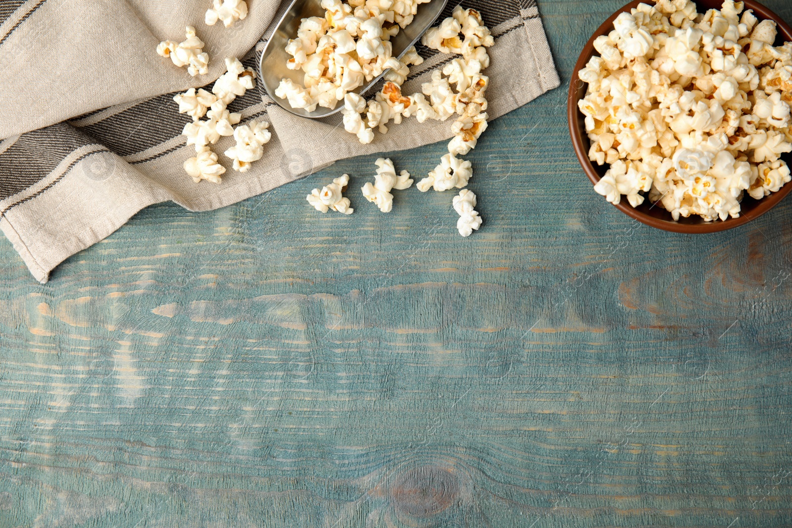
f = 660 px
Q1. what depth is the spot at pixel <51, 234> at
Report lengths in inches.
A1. 19 inches

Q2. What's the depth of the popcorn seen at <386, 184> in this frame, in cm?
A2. 48 centimeters

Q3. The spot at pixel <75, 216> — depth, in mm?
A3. 486 millimeters

